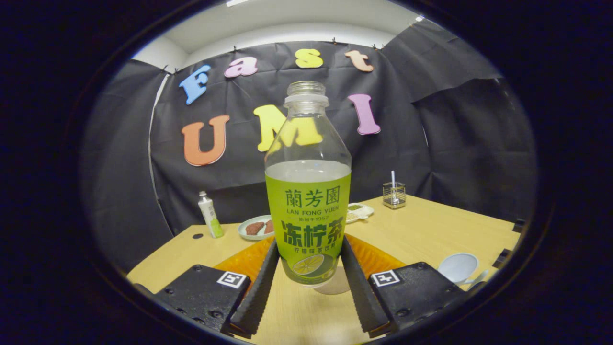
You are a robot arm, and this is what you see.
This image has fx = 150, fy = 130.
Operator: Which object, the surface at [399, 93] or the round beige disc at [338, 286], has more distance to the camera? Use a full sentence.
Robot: Checking the surface at [399, 93] against the round beige disc at [338, 286], the farther from the camera turns out to be the surface at [399, 93].
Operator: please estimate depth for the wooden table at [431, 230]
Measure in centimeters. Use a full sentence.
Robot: The camera sees the wooden table at [431, 230] at a depth of 28.3 cm.
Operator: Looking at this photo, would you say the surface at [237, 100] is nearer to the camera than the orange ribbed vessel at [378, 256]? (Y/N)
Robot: N
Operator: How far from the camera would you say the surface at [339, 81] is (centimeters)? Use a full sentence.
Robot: From where the picture was taken, the surface at [339, 81] is about 72.9 cm away.
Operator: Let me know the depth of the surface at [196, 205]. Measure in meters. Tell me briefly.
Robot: The surface at [196, 205] is at a depth of 0.641 m.
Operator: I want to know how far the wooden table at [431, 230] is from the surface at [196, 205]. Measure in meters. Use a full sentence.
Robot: Going straight from the wooden table at [431, 230] to the surface at [196, 205] covers 0.993 m.
